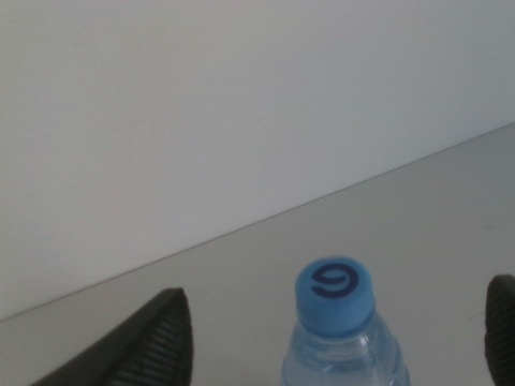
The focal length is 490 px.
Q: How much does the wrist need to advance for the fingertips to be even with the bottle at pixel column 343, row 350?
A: 6.9 centimeters forward.
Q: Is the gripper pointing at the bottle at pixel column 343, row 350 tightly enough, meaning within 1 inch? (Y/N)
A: N
